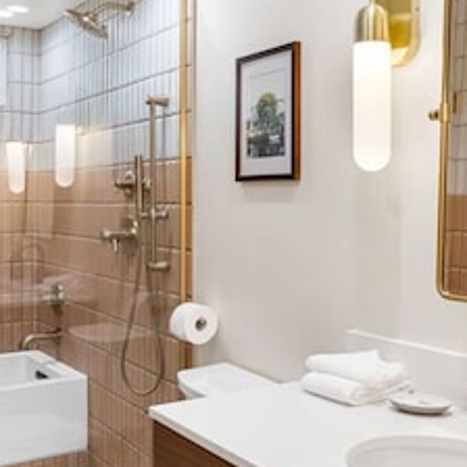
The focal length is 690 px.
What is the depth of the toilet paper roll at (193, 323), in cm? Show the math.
Opposite edges: (168, 323), (219, 323)
Physical size ≈ 17.3 cm
Apparent size = 219 - 168 = 51 px
Distance = focal length × physical size / apparent size = 690 × 17.3 / 51 = 234.1 cm
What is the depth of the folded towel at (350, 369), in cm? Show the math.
Opposite edges: (311, 355), (405, 379)
Physical size ≈ 22.1 cm
Apparent size = √((405 - 311)² + (379 - 355)²) = 97 px
Distance = focal length × physical size / apparent size = 690 × 22.1 / 97 = 157.2 cm
